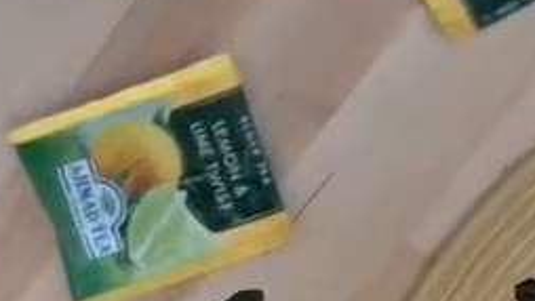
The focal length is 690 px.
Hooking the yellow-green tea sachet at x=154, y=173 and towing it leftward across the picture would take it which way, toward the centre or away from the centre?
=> Away from the centre.
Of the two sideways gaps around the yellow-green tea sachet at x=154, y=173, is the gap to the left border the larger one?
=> No.
